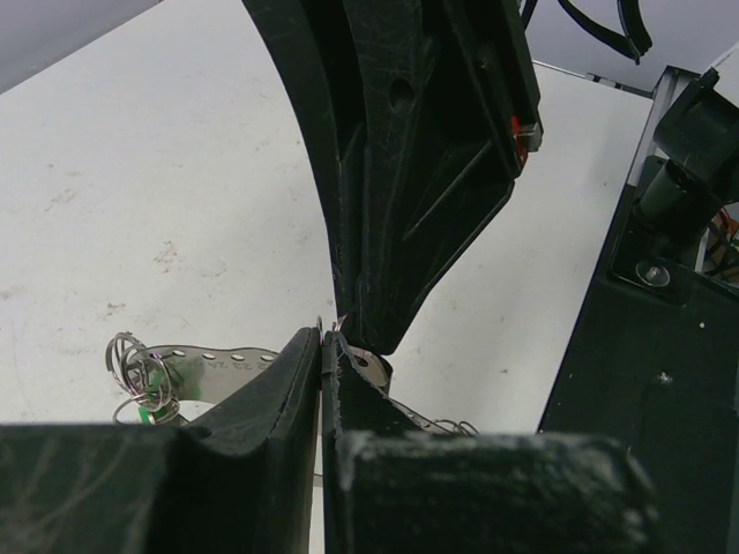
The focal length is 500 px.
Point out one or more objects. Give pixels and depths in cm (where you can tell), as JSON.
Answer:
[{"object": "green tag", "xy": [144, 413]}, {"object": "strip", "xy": [216, 362], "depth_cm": 15.5}]

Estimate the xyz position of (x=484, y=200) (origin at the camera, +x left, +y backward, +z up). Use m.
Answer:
(-0.040, -0.180, 0.027)

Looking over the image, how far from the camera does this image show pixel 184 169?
1.735 ft

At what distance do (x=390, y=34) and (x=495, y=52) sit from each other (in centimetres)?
4.4

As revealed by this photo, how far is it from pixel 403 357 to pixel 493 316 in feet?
0.30

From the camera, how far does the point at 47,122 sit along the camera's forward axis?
562mm

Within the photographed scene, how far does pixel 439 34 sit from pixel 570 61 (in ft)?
2.29

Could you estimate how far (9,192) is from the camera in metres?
0.49

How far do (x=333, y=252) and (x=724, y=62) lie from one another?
1.274 ft

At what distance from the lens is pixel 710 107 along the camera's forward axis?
40.5 centimetres

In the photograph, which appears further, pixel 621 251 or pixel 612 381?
pixel 621 251

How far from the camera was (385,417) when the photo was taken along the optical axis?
0.270 feet

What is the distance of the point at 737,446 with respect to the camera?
387mm

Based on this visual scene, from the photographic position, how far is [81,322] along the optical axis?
40.7 centimetres

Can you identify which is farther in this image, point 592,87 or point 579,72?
point 579,72

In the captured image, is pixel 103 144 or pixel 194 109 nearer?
pixel 103 144

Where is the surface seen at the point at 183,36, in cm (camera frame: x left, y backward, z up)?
(26.4, -69.0, 34.0)

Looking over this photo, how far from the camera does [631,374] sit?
0.42 metres
